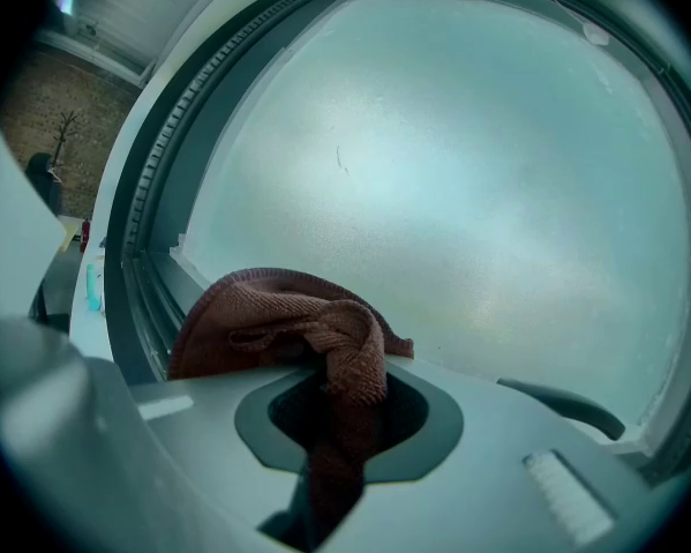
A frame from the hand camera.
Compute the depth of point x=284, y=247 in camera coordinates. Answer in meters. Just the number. 0.137
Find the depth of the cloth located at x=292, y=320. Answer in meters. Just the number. 0.070
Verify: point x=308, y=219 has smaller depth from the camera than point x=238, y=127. yes
